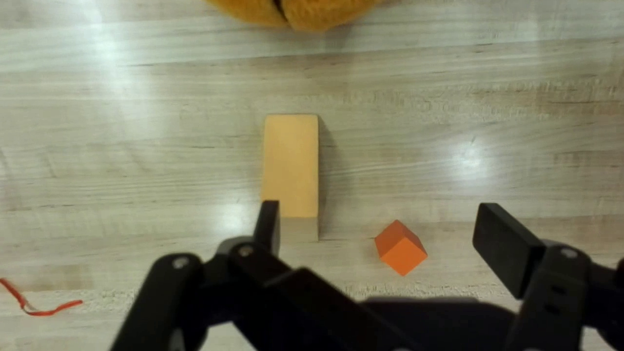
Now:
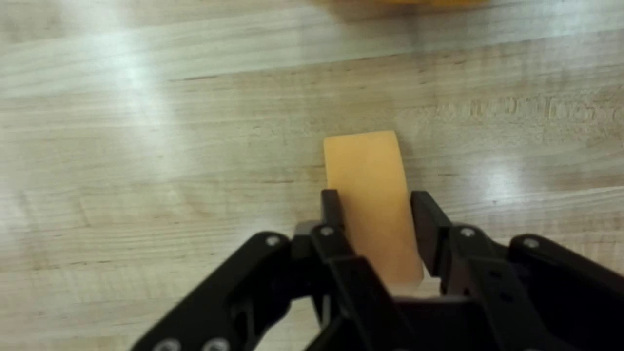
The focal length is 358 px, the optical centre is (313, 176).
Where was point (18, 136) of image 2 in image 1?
out of view
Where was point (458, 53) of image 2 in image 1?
[332, 57]
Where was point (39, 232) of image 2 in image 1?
[14, 180]
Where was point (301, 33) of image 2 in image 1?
[216, 35]
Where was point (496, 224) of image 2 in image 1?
[366, 184]
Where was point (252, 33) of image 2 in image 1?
[180, 34]
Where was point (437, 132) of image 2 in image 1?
[319, 114]
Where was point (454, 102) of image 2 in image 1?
[331, 92]
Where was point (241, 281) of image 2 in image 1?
on the gripper
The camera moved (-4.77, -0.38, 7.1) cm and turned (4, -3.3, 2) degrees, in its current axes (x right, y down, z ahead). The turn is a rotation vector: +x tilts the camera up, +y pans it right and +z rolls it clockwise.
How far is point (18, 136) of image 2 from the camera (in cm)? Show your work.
In image 1: out of view, so can't triangulate
Estimated depth ≈ 20.4 cm
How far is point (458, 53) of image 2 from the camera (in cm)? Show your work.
In image 1: (332, 57)
Lens distortion: small
Without the rotation = (332, 57) rotated by (-4, 3.3, -2) degrees = (348, 83)
Parallax in x = 348 - 458 = -110 px
Pixels from centre = 348 - 313 = 35 px
Depth = (focal length · move right - pixels from centre · move ahead) / parallax = (358 · (-4.77) - 35 · 7.1) / (-110) = (-1707.66 - 248.5) / (-110) = -1956.16 / (-110) = 17.8 cm
